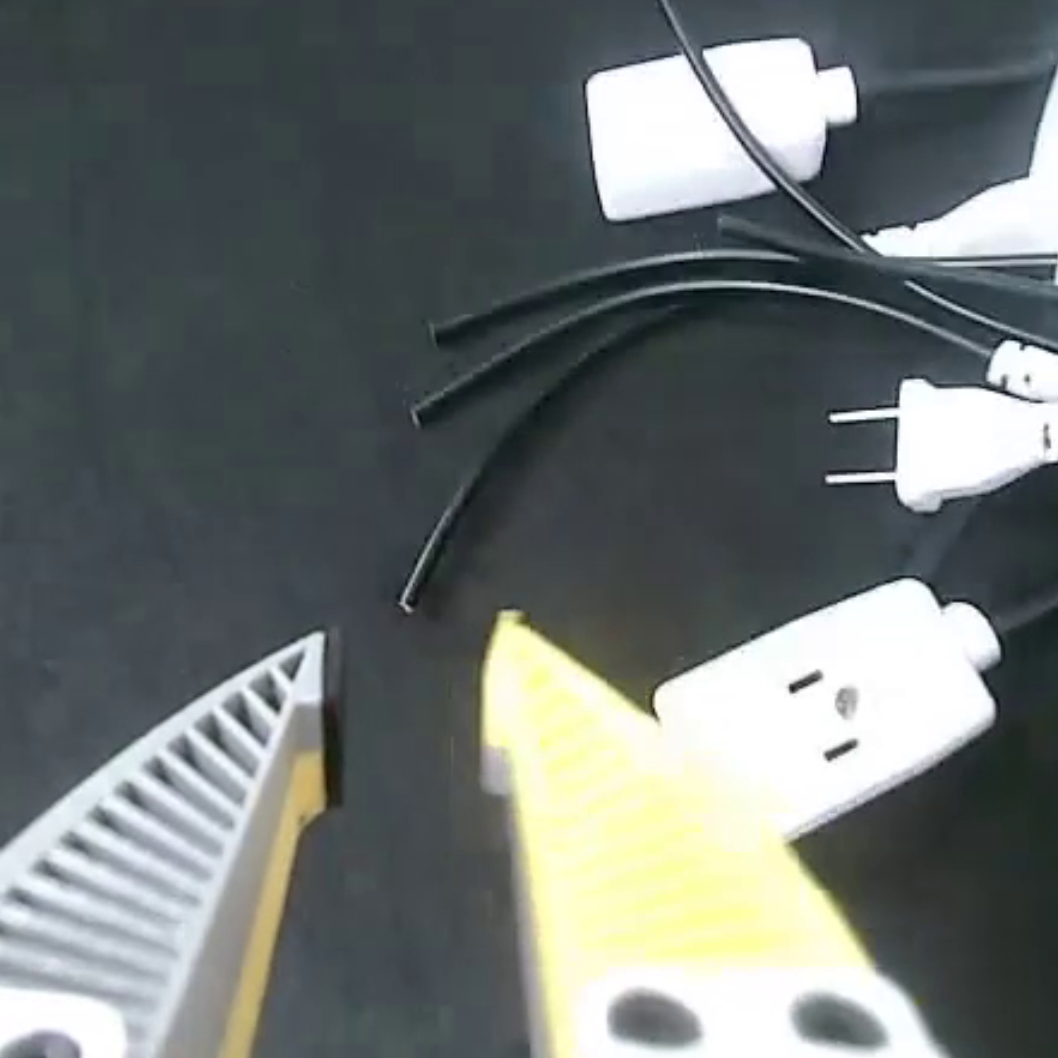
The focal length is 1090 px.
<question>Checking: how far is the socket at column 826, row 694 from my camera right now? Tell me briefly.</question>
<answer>The camera sees the socket at column 826, row 694 at a depth of 17.3 centimetres.</answer>
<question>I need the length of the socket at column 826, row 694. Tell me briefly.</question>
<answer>The longest side of the socket at column 826, row 694 is approximately 4.6 centimetres.</answer>
